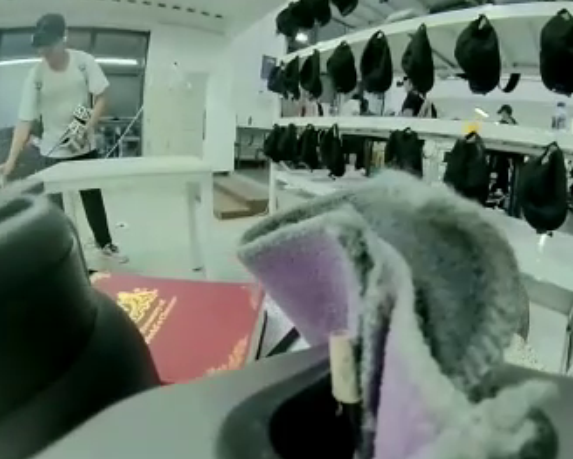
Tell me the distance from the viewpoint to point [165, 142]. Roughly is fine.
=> 4.1 m
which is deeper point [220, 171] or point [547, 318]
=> point [220, 171]
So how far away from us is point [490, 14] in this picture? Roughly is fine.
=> 0.5 m
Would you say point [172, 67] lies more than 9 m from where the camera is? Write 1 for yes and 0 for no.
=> 0
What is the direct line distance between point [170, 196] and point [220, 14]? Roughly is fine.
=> 3.1 m
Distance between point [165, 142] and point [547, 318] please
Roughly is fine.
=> 4.9 m
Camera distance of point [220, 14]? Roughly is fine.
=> 3.9 m
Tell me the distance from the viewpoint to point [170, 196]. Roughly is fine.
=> 3.8 m
